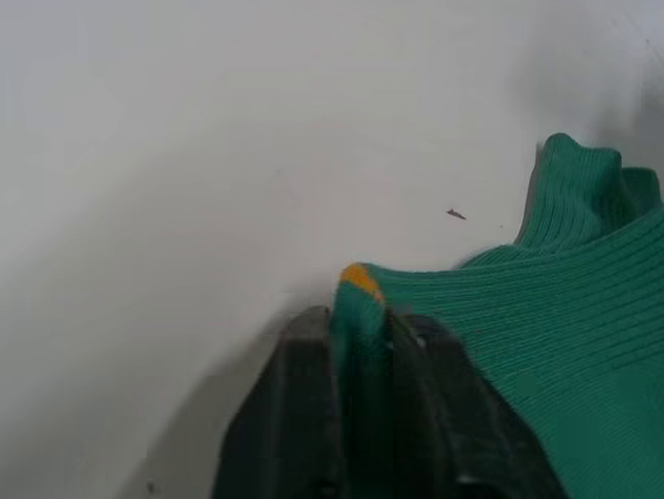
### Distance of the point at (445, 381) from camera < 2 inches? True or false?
False.

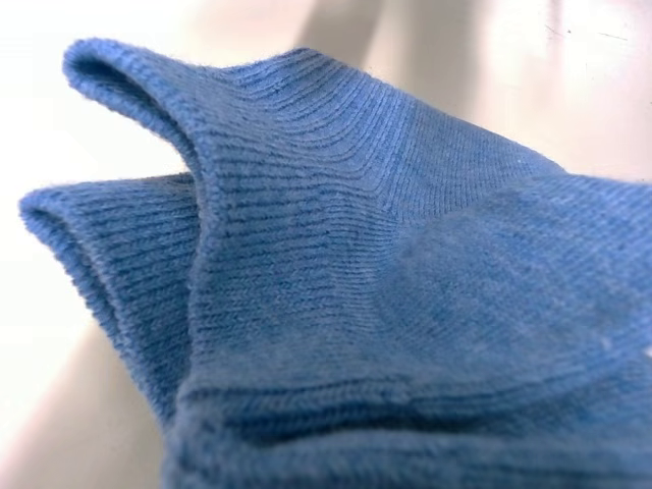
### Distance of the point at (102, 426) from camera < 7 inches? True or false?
True.

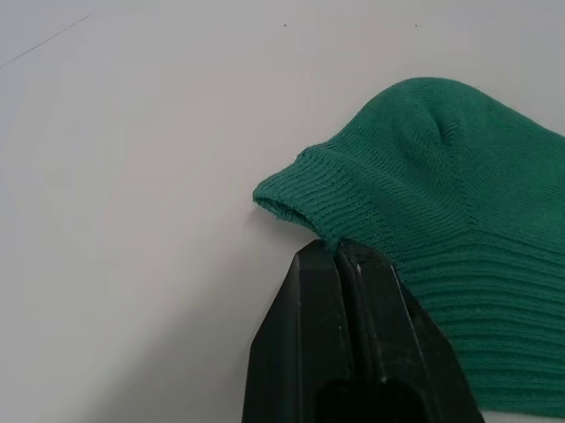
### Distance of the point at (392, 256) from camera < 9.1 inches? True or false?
True.

